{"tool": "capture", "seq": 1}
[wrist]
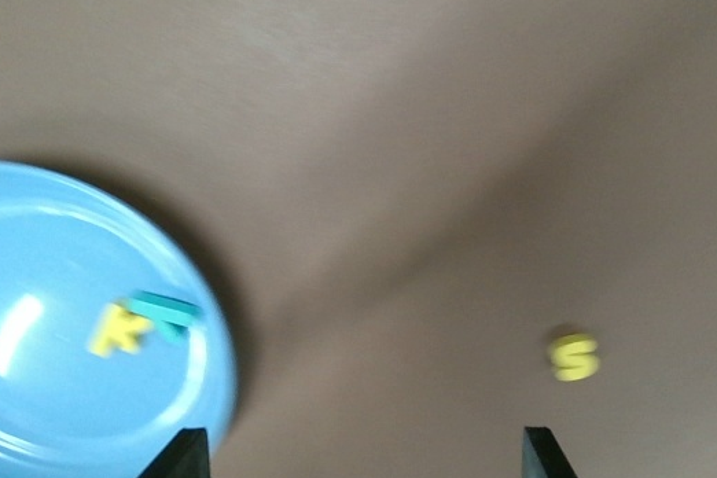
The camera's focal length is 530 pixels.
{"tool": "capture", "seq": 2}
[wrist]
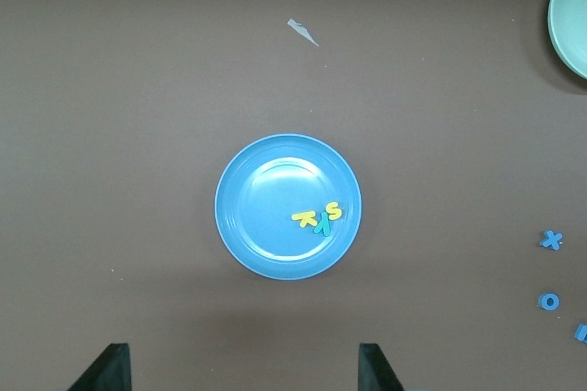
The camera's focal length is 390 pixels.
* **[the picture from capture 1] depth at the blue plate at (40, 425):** 0.297 m
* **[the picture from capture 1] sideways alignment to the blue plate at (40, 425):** Left 0.193 m
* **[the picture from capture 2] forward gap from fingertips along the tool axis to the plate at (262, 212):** 0.380 m
